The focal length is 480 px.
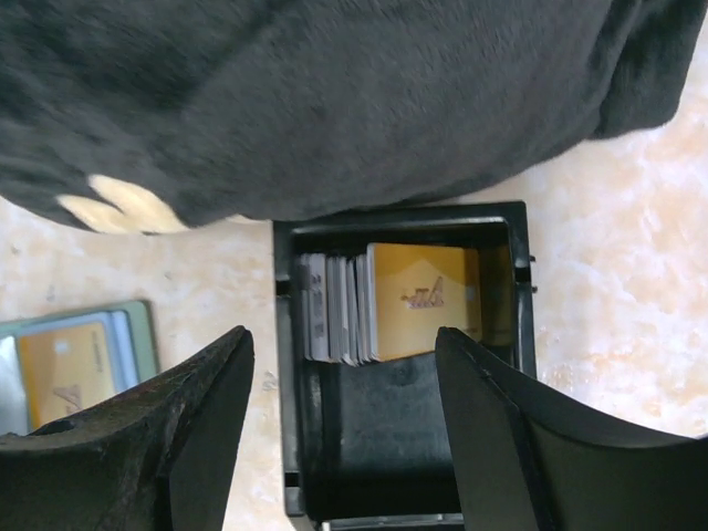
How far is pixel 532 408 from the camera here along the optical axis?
0.08 metres

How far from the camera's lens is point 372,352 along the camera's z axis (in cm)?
22.7

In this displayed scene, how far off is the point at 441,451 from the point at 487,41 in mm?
238

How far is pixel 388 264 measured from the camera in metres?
0.23

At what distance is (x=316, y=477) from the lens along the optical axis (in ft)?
0.83

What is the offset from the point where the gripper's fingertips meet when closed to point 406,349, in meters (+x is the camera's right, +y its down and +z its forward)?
(0.029, 0.020, 0.088)

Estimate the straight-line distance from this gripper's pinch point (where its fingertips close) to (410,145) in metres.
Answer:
0.07

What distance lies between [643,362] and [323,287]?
21.0 cm

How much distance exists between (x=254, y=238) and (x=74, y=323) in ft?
0.40

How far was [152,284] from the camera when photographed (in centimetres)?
30.8

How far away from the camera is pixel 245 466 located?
30.0 cm

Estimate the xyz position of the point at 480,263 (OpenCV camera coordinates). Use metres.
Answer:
(0.070, -0.001, 0.264)

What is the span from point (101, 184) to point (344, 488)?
211 millimetres

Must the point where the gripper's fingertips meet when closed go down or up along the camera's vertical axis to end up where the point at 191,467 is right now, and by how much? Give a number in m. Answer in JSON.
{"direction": "down", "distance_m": 0.018}

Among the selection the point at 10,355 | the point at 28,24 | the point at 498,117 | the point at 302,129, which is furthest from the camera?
the point at 10,355

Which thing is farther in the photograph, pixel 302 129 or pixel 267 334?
pixel 267 334

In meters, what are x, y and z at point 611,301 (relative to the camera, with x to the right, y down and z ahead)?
(0.161, 0.022, 0.296)

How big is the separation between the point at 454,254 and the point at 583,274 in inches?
3.90

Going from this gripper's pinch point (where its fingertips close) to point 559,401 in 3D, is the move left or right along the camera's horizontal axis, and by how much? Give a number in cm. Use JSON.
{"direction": "right", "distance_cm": 4.0}

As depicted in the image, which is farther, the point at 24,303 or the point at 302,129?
the point at 24,303

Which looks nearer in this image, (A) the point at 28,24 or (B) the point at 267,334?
(A) the point at 28,24

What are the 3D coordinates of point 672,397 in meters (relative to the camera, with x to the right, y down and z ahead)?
(0.198, 0.082, 0.292)

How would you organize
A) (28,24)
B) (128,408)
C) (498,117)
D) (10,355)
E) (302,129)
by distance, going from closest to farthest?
(128,408) → (28,24) → (302,129) → (498,117) → (10,355)

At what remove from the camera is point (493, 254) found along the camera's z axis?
0.25 metres

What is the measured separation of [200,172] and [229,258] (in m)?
0.15

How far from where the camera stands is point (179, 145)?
0.15 meters

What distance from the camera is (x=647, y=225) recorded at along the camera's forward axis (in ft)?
0.97
